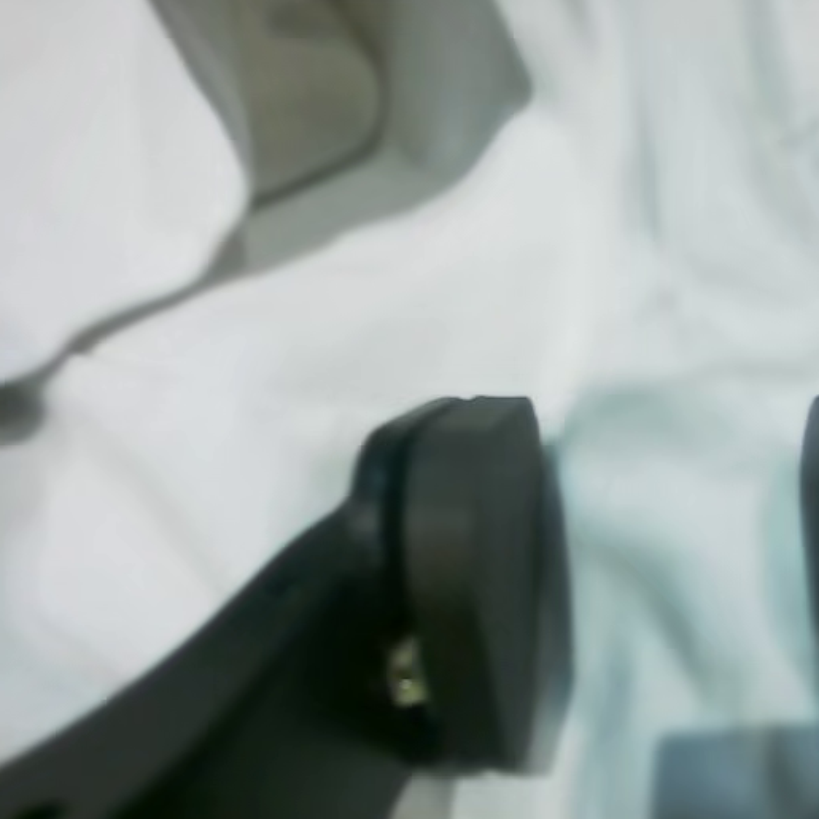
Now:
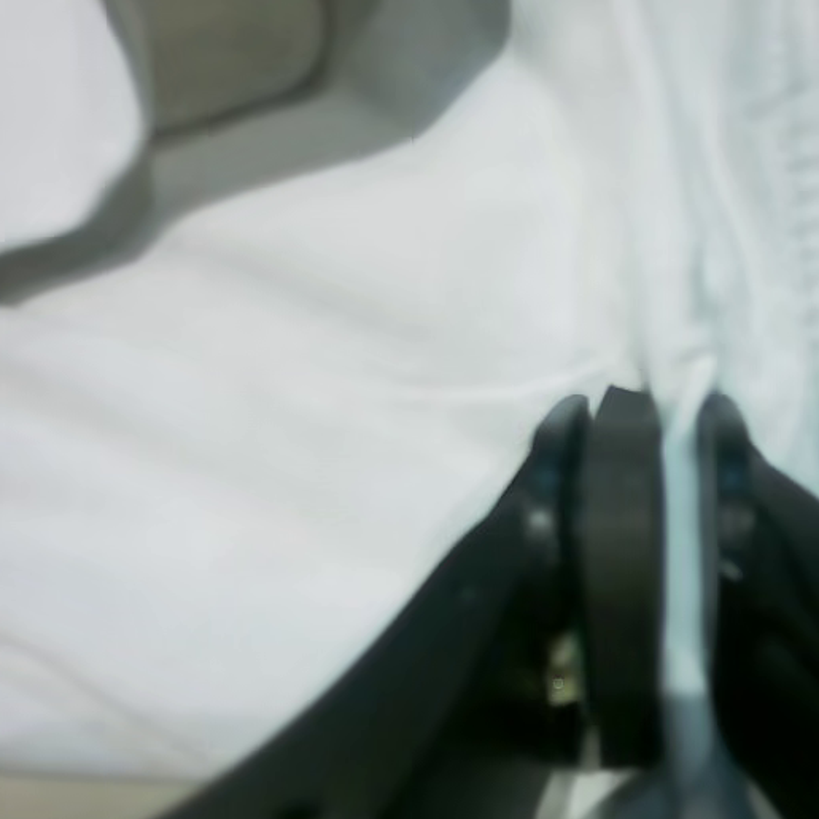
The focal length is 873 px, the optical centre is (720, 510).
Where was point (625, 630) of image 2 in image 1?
moved
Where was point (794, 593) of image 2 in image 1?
on the gripper
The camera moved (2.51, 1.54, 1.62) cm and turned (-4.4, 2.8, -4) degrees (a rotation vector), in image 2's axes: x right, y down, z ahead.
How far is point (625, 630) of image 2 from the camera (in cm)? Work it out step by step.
Match in image 1: it moved, so can't triangulate
Depth by eye ≈ 9.6 cm
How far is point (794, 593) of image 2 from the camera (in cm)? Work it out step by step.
Match in image 1: it moves with the camera, so can't triangulate
Depth by eye ≈ 8.4 cm
